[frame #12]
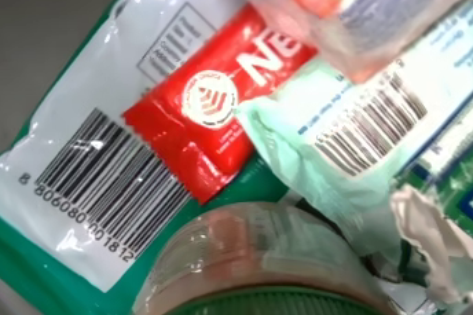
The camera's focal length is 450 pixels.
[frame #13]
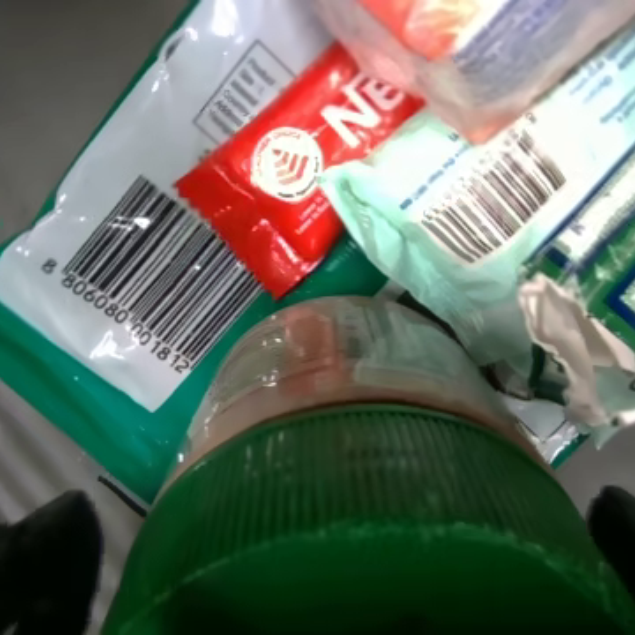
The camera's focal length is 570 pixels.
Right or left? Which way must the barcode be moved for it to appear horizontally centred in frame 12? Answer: Right
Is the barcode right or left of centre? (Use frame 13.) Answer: Left
